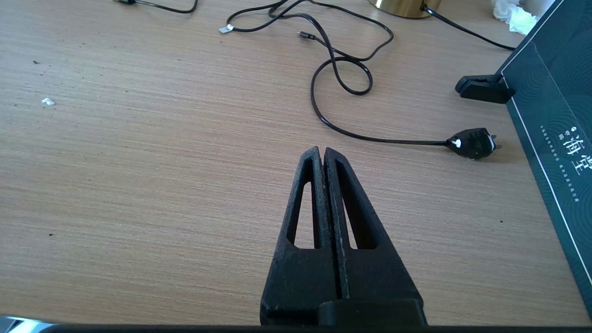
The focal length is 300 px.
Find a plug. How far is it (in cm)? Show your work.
Position in the image: (471, 144)
Edges: (452, 150), (495, 137)
Size in the image = sqrt((495 - 452)^2 + (150 - 137)^2) = 45 px
True size ≈ 4.7 cm
Distance from the camera = focal length * true size / size in the image = 300 * 4.7 / 45 = 31.3 cm
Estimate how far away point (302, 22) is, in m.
0.417
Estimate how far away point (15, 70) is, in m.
0.312
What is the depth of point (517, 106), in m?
0.357
